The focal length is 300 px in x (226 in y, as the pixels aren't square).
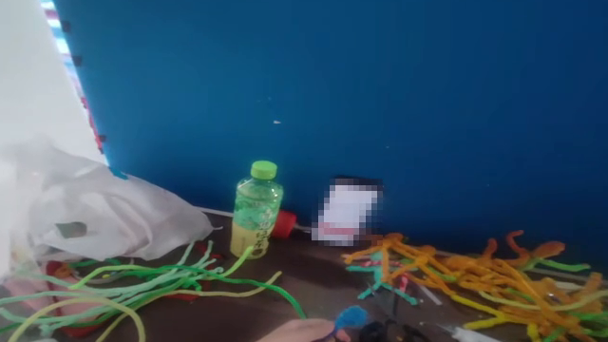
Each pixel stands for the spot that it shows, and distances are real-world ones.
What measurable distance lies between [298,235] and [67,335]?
381 mm

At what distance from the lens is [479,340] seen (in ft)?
1.20

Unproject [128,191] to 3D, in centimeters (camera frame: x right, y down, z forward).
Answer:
(-23.8, 3.5, 38.4)

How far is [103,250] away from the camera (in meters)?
0.35

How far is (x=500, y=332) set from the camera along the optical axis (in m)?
0.44

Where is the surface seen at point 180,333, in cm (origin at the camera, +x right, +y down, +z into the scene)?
(-14.0, 24.8, 29.0)

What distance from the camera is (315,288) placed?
1.400 ft

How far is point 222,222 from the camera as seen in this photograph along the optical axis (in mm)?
499

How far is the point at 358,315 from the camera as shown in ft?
1.08

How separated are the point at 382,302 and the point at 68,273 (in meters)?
0.45

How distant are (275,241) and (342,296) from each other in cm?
16.6

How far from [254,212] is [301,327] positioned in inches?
7.49

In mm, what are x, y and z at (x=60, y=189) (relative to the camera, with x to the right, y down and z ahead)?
(-291, 26, 327)

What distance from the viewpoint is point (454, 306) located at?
1.462 ft

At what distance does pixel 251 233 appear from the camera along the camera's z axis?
1.333 ft

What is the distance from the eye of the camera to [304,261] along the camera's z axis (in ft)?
1.57
